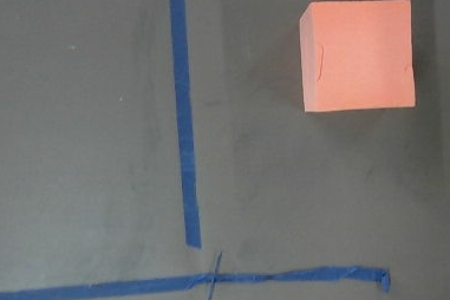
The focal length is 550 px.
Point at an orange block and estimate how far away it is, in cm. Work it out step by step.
Position in the image: (356, 44)
Endpoints: (354, 1), (359, 107)
Apparent span = sqrt((359 - 354)^2 + (107 - 1)^2) = 106 px
Physical span ≈ 6.0 cm
Distance from the camera = focal length * physical span / apparent span = 550 * 6.0 / 106 = 31.1 cm
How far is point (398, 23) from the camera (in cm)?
31.6
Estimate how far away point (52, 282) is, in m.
0.362
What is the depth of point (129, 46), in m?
0.354
